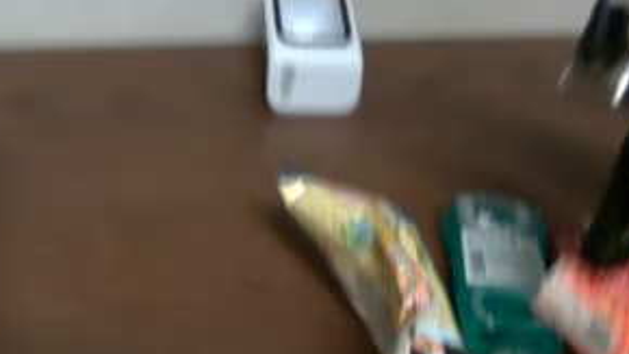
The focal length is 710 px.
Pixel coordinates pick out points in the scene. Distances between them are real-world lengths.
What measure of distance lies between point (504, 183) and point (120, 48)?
0.404 m

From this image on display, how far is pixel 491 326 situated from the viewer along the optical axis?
17.57 inches

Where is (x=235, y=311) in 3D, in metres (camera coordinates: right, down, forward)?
(-0.052, 0.088, 0.475)

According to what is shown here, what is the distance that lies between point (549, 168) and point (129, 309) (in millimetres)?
392

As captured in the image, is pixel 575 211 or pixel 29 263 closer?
pixel 29 263

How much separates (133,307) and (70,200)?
0.384 feet

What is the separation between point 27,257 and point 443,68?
1.551 feet

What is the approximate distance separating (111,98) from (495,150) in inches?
14.15

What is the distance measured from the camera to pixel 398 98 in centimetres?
70.8

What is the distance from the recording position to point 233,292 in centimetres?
48.8

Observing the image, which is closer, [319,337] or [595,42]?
[595,42]

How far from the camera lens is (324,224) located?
444 mm

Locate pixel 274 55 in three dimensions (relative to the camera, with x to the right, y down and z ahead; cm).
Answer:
(-3.6, -11.0, 63.0)

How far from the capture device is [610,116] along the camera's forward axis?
28.80 inches

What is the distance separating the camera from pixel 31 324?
44.8cm

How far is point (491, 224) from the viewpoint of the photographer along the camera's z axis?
0.517 m

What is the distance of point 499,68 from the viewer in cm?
78.4

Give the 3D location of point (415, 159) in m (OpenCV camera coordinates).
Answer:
(0.090, -0.016, 0.632)

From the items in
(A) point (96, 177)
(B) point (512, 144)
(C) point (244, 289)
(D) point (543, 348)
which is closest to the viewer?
(D) point (543, 348)

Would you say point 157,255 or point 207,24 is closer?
point 157,255

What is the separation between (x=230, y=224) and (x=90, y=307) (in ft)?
0.399

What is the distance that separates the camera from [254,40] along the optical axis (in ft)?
2.505

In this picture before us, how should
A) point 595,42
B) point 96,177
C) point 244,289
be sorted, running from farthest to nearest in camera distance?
point 96,177 > point 244,289 > point 595,42
